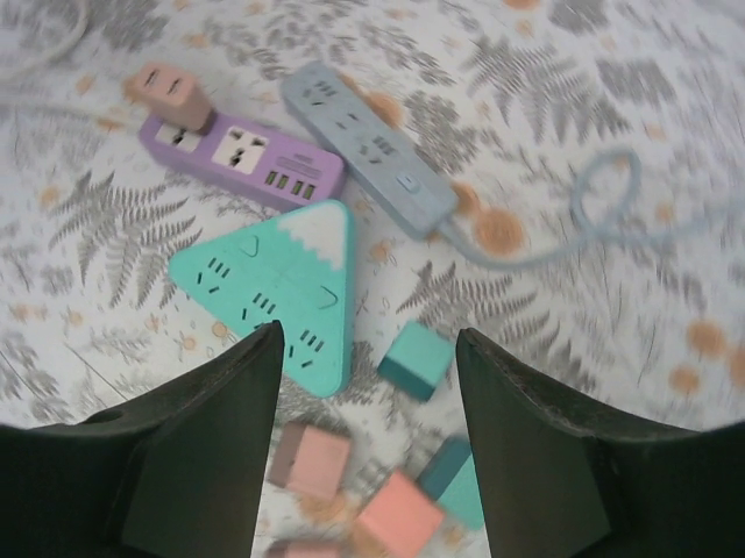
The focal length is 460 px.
[request] A mislabeled point sits on the grey-blue strip near x=368, y=145 although it was supposed to mark the peach plug near x=169, y=93. Is the mistake an offset to the left or right?
[reply] Right
[request] Which image direction, left or right, takes a centred tool toward the peach plug near x=169, y=93?
[reply] Left
[request] Does a band rising from the image's bottom edge touch the teal triangle socket near x=272, y=285 before it touches the peach plug near x=169, y=93?
[reply] Yes
